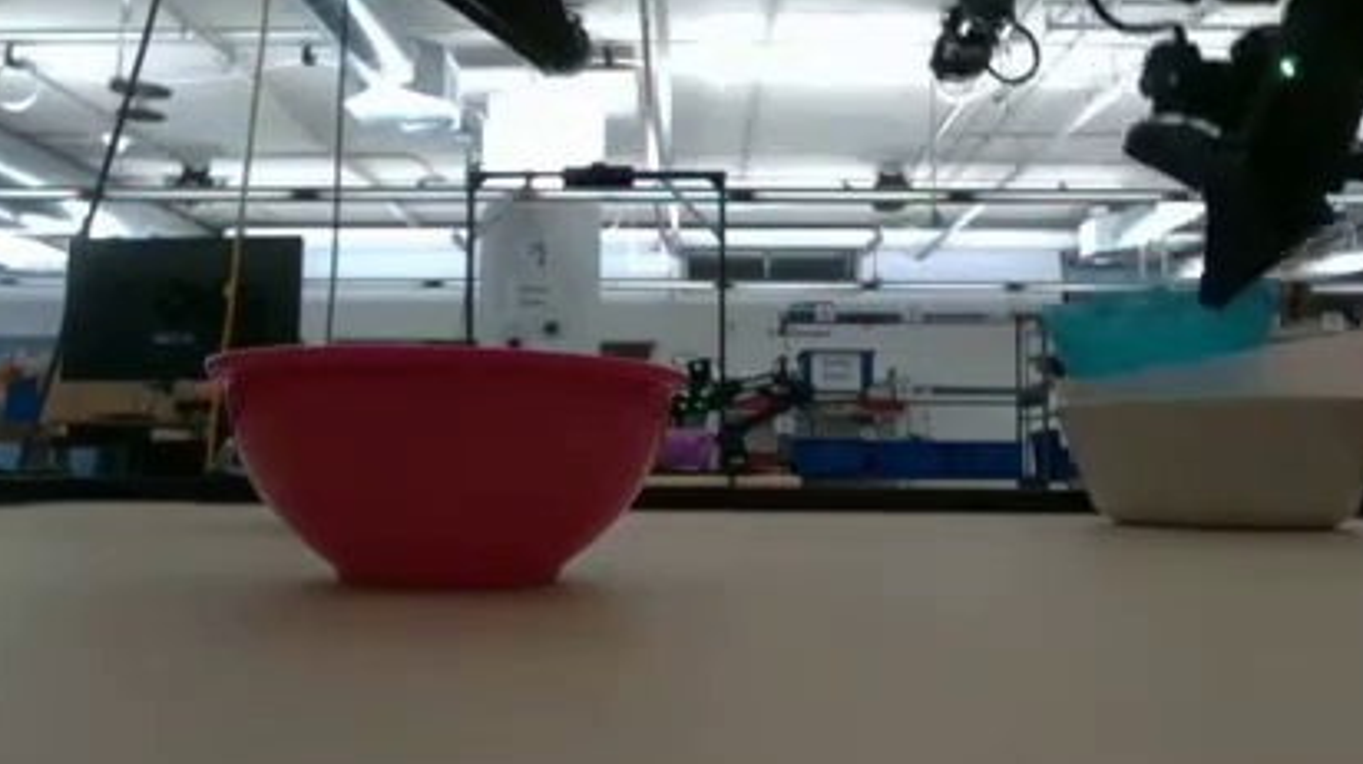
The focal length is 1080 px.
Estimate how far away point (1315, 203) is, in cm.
57.8
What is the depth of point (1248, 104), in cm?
56.2
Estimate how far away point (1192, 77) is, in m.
0.58
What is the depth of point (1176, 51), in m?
0.58
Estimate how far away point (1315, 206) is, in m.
0.57
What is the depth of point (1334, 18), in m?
0.52
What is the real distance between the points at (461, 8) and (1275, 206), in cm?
41.9
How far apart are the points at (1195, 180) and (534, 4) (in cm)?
32.0
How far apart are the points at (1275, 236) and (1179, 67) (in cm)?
10.3
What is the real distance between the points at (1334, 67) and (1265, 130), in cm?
4.2
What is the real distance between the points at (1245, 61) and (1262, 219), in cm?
8.3
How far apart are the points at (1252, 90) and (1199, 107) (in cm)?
3.1
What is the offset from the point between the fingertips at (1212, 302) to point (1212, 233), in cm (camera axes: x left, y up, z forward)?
1.0, 3.7, -2.0
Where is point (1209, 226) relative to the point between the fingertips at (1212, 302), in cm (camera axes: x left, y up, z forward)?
1.2, 4.1, -2.0
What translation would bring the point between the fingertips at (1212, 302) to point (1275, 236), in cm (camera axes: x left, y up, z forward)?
-0.9, 3.3, -4.8
